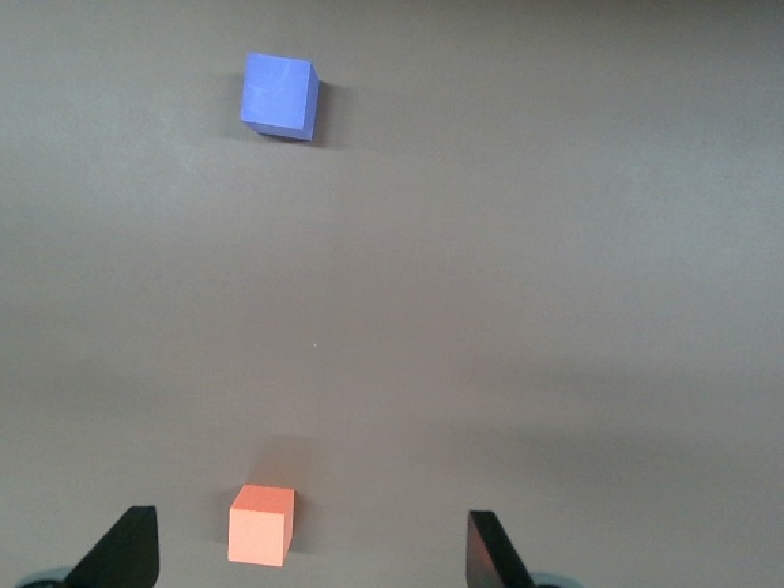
(1) Starting a slow upward pan at the bottom of the picture, which would a viewer see before the other: the orange block near <262, 511> or the sky-blue blue block near <281, 87>?
(A) the sky-blue blue block (B) the orange block
Solution: B
(2) Suppose the photo is turned upside down. Does the sky-blue blue block near <281, 87> end up nearer the top than the orange block near <262, 511>?
(A) yes (B) no
Solution: B
